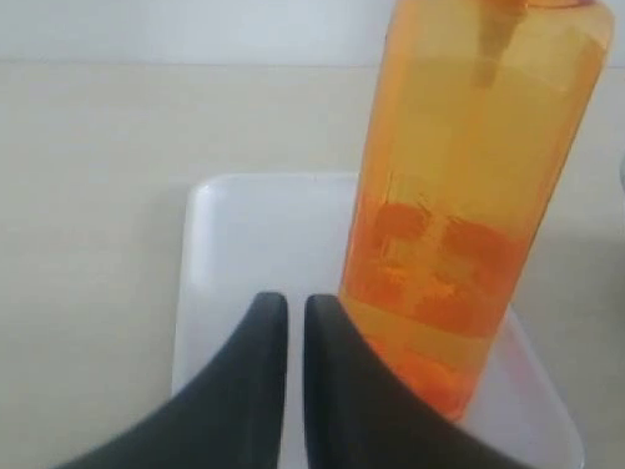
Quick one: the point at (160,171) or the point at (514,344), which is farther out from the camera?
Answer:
The point at (160,171)
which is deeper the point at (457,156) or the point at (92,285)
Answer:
The point at (92,285)
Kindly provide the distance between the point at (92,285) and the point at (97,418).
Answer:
Approximately 10.2 cm
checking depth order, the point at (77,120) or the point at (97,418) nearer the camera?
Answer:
The point at (97,418)
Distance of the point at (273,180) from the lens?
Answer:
Approximately 50.3 cm
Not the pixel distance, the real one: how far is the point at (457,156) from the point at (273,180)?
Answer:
Approximately 27.0 cm
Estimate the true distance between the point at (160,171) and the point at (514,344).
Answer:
Approximately 30.3 cm
